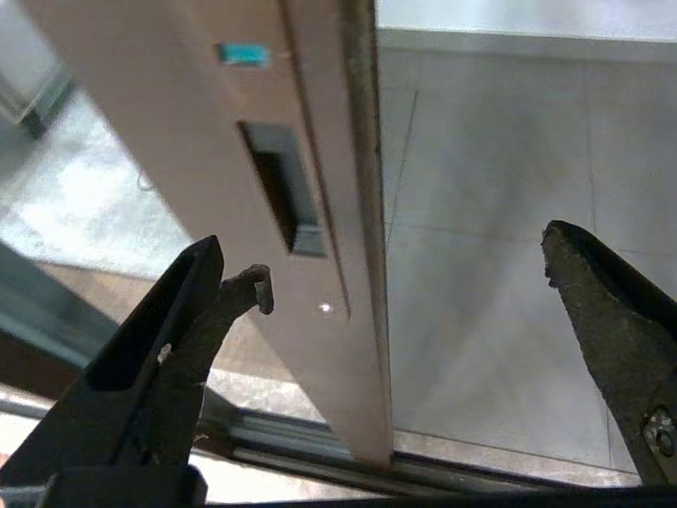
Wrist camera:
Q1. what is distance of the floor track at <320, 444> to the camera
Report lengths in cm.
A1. I'd say 117.7 cm.

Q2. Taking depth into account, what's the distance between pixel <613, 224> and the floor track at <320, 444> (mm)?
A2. roughly 1092 mm

